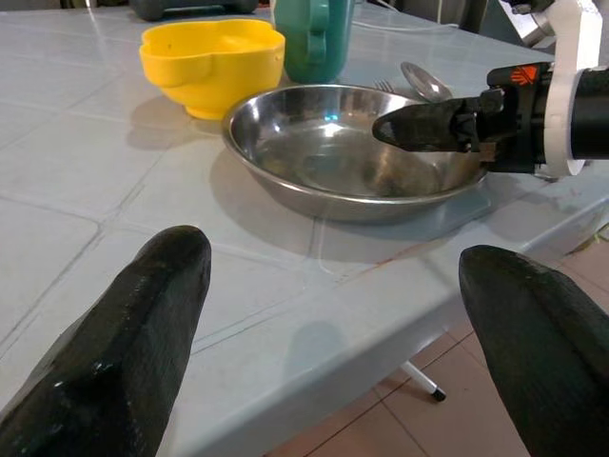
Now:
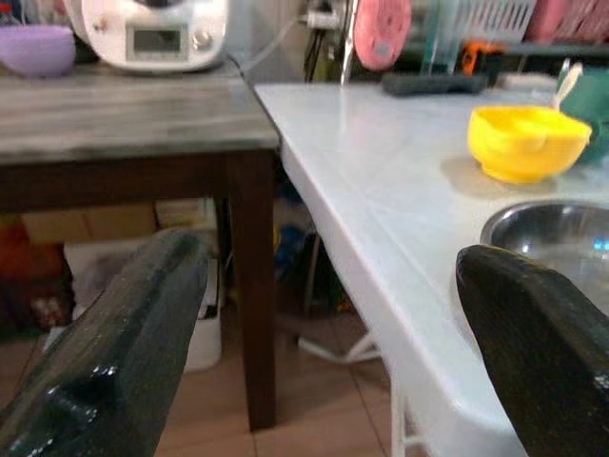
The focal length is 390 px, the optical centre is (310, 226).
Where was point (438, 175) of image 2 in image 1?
[126, 123]
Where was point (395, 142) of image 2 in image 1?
[98, 83]
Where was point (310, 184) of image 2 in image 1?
out of view
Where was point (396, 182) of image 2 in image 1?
[56, 141]
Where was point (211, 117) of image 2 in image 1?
out of view
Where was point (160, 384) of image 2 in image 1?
on the gripper
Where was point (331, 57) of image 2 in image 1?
out of view
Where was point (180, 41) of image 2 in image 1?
out of view
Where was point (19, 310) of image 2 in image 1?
out of view
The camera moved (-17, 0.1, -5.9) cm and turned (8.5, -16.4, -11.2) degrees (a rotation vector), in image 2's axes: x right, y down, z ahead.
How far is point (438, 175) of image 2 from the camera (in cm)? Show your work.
Match in image 1: (126, 123)
Lens distortion: small
Corrected for the turn = (126, 123) rotated by (-8.5, 16.4, 11.2) degrees = (267, 169)
Parallax in x = 267 - 438 = -171 px
Pixels from centre = 267 - 310 = -43 px
Depth = (focal length · move right - pixels from centre · move ahead) / parallax = (390 · (-17) - (-43) · (-5.9)) / (-171) = (-6630 - 253.7) / (-171) = -6883.7 / (-171) = 40.3 cm
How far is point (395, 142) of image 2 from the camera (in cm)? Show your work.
Match in image 1: (98, 83)
Lens distortion: small
Corrected for the turn = (98, 83) rotated by (-8.5, 16.4, 11.2) degrees = (253, 133)
Parallax in x = 253 - 395 = -142 px
Pixels from centre = 253 - 310 = -57 px
Depth = (focal length · move right - pixels from centre · move ahead) / parallax = (390 · (-17) - (-57) · (-5.9)) / (-142) = (-6630 - 336.3) / (-142) = -6966.3 / (-142) = 49.1 cm
